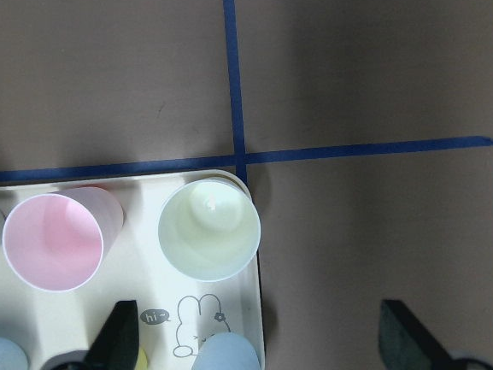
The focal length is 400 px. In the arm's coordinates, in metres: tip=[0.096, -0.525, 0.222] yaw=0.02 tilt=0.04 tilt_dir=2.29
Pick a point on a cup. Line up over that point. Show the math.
Cup: pixel (60, 233)
Going straight down, the gripper lands at: (254, 224)
Gap right in the picture: about -0.170 m
Gap up in the picture: about -0.014 m
Picture right, in the arm's axes = (cos(yaw), sin(yaw)) = (cos(0.02), sin(0.02)) = (1.000, 0.020)
Picture up, in the arm's axes = (-sin(yaw), cos(yaw)) = (-0.020, 1.000)
Move = gap right * picture right + gap up * picture up = -0.170 * (1.000, 0.020) + (-0.014) * (-0.020, 1.000) = (-0.170, -0.017) m
Target = tip + move = (0.096, -0.525) + (-0.170, -0.017) = (-0.074, -0.542) m
Distance to move = sqrt((-0.170)^2 + (-0.017)^2) = 0.171 m
Lined up before moving (within 0.02 m)? 0.171 >= 0.02, so no
